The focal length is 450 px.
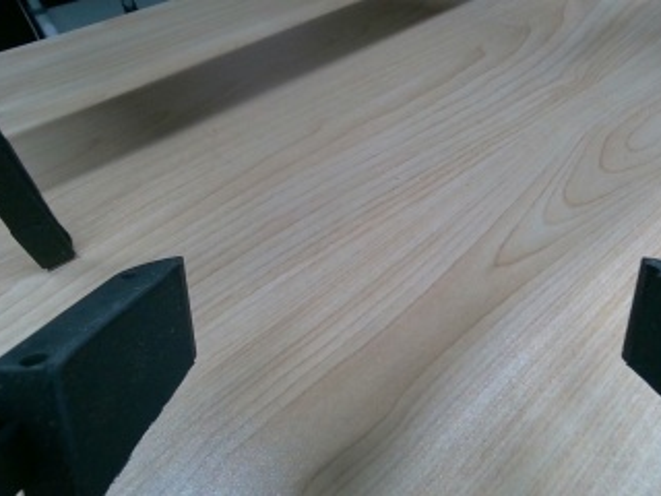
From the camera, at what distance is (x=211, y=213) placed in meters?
0.173

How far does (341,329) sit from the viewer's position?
127 mm

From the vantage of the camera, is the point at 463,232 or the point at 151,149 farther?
the point at 151,149

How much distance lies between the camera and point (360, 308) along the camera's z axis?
0.131 meters

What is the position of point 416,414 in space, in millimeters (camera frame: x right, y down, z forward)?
(21, 40, 106)

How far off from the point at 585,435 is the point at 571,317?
33mm

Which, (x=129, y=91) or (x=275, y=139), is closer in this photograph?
(x=275, y=139)

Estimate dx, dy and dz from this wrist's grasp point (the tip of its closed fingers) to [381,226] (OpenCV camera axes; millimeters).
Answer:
(0, -14, 44)

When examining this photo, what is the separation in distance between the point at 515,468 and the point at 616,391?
32mm

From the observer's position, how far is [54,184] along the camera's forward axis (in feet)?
0.667

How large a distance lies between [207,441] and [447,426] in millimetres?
57

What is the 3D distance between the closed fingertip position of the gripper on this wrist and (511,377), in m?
0.038

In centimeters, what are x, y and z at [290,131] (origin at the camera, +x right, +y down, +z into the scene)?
(-1.8, -5.4, 20.9)

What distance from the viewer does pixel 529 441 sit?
0.098 metres

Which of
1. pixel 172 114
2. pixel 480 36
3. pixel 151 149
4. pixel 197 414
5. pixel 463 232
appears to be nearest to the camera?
pixel 197 414

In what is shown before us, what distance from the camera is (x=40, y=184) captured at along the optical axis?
0.671 ft

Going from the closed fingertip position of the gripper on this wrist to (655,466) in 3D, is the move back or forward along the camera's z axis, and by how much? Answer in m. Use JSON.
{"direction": "back", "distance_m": 0.021}

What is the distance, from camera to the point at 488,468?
0.095 metres

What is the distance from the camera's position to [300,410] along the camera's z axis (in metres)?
0.112

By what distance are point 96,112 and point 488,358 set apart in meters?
0.240

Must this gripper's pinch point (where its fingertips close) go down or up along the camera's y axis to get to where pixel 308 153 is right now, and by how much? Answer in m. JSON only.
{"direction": "up", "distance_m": 0.047}

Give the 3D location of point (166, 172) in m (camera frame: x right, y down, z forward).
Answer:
(-0.070, -0.033, 0.198)

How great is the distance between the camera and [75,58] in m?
0.316

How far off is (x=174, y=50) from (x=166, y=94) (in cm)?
6.8

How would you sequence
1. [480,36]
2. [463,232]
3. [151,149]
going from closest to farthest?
1. [463,232]
2. [151,149]
3. [480,36]

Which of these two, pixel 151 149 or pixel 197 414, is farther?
pixel 151 149

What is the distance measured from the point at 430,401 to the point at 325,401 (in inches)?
1.03
